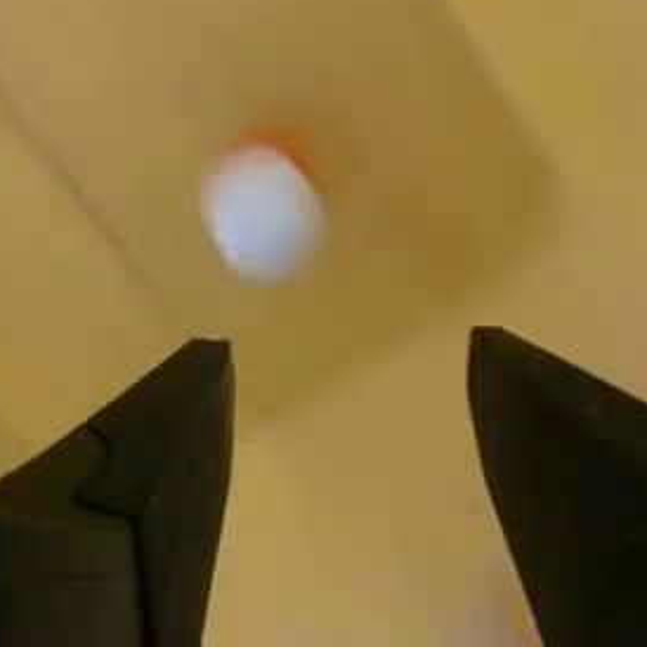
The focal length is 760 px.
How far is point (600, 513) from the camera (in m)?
0.07
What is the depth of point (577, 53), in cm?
15.0
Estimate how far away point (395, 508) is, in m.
0.17
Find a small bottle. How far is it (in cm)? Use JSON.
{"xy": [263, 211], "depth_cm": 11.5}
